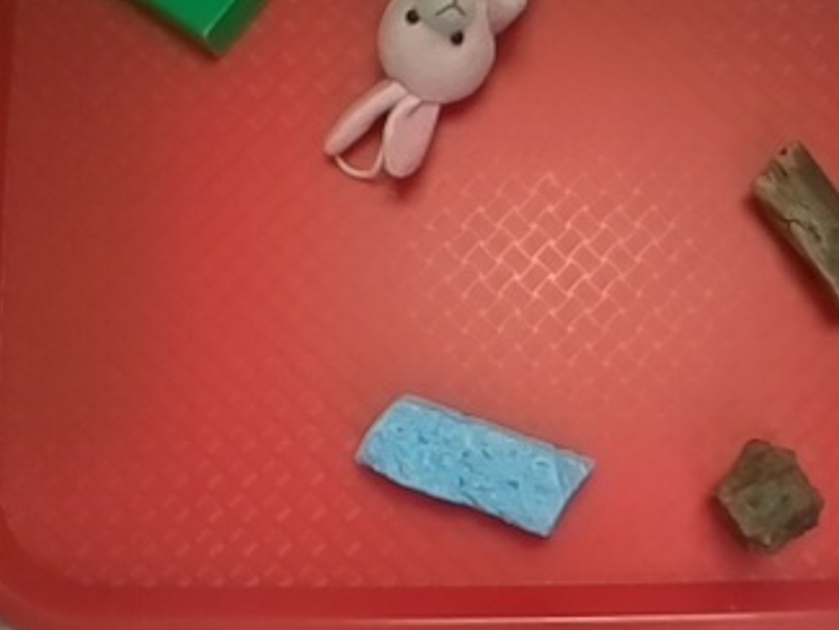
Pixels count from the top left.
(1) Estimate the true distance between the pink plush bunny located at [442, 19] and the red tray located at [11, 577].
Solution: about 22.4 cm
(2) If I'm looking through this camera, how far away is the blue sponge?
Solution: about 27.0 cm
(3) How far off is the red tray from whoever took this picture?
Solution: about 26.6 cm
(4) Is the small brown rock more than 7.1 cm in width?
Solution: no
